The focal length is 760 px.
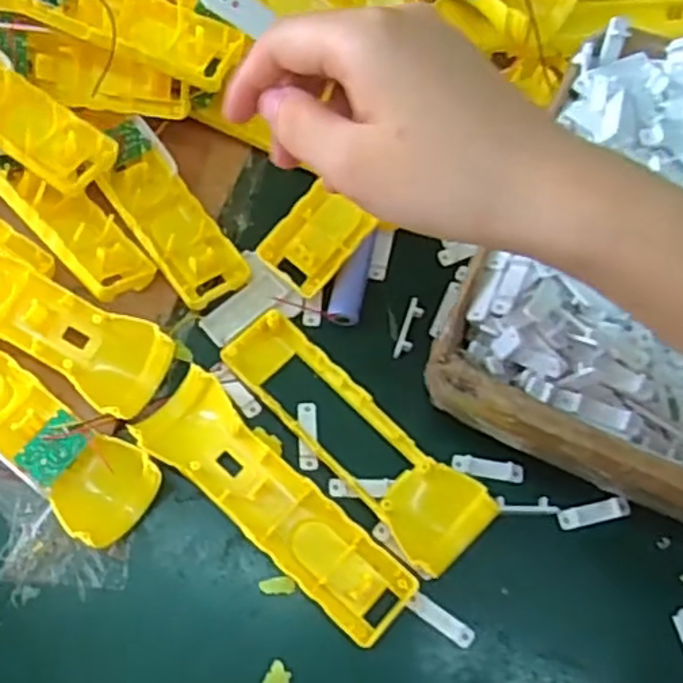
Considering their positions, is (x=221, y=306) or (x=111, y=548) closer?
(x=111, y=548)

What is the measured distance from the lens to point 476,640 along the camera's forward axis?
14.95 inches

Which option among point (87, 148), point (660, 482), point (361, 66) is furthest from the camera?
point (87, 148)

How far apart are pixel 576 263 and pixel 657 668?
251 millimetres

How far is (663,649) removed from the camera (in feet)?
1.264

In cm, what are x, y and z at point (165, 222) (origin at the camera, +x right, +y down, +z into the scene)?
(-10.5, -7.1, 44.6)

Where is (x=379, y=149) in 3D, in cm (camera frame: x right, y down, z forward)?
(1.1, -6.0, 23.7)

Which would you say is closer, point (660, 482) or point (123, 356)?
point (660, 482)

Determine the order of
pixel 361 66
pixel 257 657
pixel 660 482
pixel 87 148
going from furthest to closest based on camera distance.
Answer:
1. pixel 87 148
2. pixel 257 657
3. pixel 660 482
4. pixel 361 66

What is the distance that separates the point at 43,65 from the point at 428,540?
1.164ft

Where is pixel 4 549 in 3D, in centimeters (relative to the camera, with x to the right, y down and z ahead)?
(-17.6, 10.9, 38.5)

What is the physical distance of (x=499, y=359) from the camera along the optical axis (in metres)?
0.360

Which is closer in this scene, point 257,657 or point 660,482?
point 660,482

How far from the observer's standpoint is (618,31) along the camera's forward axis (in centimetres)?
41.2

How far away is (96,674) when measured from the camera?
0.368 meters

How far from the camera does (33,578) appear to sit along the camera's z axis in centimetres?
38.2

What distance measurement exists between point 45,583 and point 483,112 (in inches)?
12.34

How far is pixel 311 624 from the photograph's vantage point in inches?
14.90

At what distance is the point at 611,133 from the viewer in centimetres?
38.2

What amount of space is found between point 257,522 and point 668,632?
213 millimetres

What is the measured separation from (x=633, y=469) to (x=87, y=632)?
27.4 cm

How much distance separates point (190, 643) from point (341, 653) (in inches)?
3.01

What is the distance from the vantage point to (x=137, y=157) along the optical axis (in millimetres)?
447
